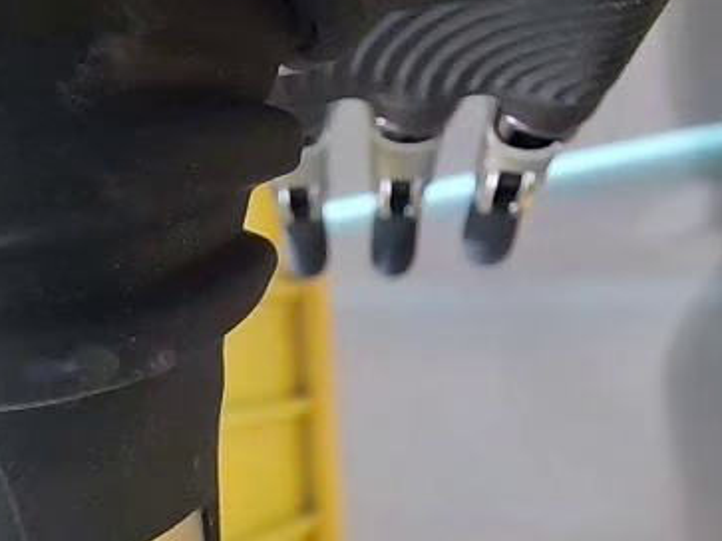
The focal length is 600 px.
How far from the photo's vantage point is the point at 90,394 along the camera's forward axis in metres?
0.06

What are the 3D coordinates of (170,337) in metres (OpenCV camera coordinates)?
(-0.021, 0.007, 0.064)

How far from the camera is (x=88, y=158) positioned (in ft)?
0.18

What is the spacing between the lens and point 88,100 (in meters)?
0.05

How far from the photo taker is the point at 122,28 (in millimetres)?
53

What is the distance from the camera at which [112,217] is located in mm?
56

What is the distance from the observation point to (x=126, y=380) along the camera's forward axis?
0.06 meters

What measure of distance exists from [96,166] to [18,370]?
21mm

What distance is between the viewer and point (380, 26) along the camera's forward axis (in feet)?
0.30

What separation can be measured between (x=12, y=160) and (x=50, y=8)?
0.041ft

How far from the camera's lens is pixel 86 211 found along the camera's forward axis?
0.176 feet

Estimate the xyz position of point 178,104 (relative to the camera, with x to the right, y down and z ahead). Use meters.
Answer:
(-0.018, -0.016, 0.061)

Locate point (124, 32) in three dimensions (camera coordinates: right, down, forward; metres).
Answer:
(-0.020, -0.020, 0.053)

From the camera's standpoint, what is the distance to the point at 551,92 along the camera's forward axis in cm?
11.2
